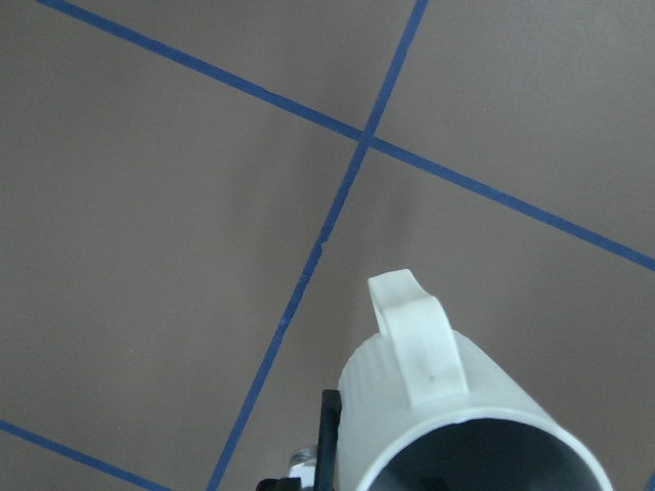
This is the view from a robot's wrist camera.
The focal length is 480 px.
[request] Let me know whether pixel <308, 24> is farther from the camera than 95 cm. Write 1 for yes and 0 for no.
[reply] 0
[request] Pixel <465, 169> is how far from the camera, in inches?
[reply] Approx. 16.8 in
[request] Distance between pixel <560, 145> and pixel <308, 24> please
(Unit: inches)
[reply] Approx. 9.7 in
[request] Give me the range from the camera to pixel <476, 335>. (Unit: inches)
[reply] Approx. 17.6 in
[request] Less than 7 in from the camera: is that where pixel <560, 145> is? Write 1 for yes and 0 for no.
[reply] 0
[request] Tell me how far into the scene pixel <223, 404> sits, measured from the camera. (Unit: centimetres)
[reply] Approx. 46.2 cm
